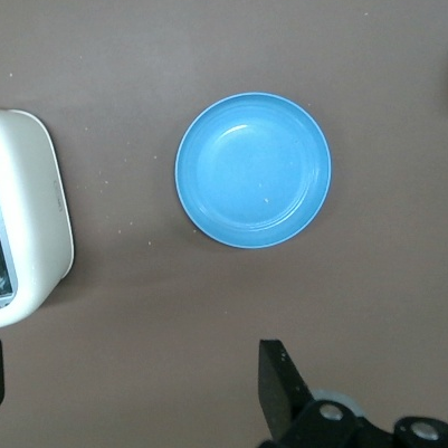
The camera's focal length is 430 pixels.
Q: Scanning sideways across the image, starting from which edge, left or right, would the satin white toaster turn up sooner?
A: left
Q: To hold on to the satin white toaster with a single half-width crop, which side should I cut away, left or right?
A: right
